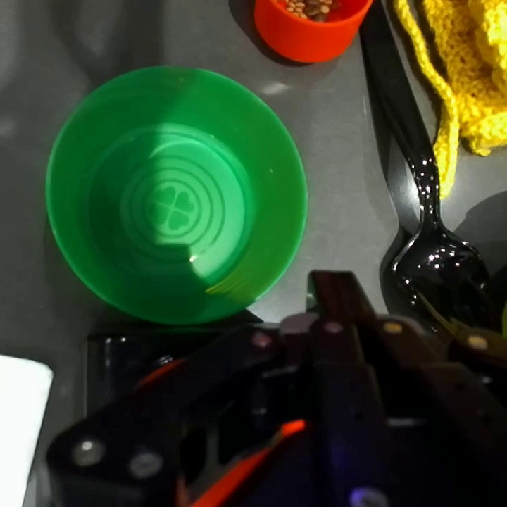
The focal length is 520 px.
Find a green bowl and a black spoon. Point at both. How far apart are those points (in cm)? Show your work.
Green bowl: pixel (176, 196), depth ≈ 27.9 cm
Black spoon: pixel (412, 140), depth ≈ 29.9 cm
Difference across the image ≈ 13.8 cm
Depth difference = 29.9 − 27.9 = 2.0 cm
Total distance = √(difference across the image² + depth difference²) = √(13.8² + 2.0²) = 13.9 cm
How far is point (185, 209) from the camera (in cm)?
28.0
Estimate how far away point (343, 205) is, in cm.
31.0
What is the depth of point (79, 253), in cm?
23.7
